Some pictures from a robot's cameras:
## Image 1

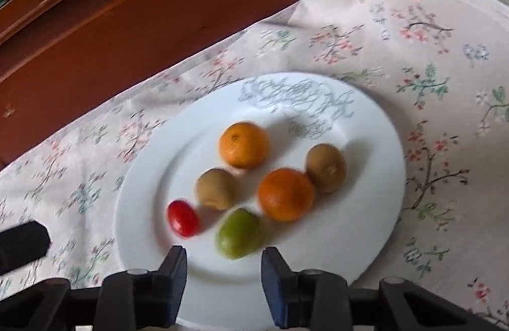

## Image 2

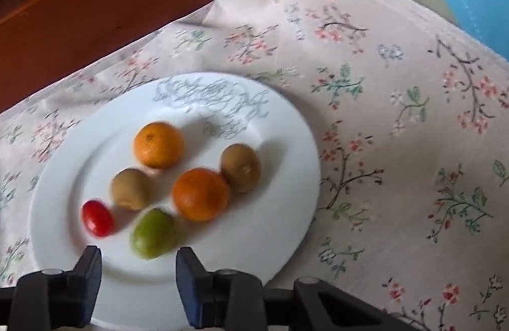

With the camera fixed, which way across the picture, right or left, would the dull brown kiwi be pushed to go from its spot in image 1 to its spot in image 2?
Left.
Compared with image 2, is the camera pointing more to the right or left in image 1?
Left.
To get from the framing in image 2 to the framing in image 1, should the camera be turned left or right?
Left.
